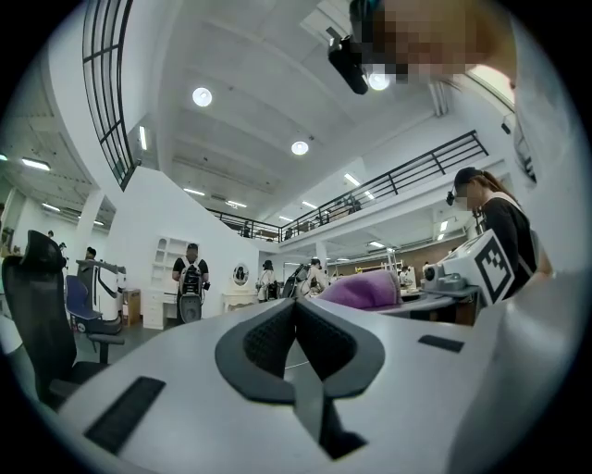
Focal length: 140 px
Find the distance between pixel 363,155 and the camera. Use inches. Roughly 158.6 inches.
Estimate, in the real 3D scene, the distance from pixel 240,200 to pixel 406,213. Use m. Best guess: 7.885 metres.
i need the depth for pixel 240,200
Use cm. Roughly 787.1 centimetres from the viewpoint.
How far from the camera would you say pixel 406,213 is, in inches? I'd estimate 97.0 inches.
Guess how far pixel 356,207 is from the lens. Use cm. Close to 403.2 centimetres.
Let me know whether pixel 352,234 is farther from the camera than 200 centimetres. Yes.
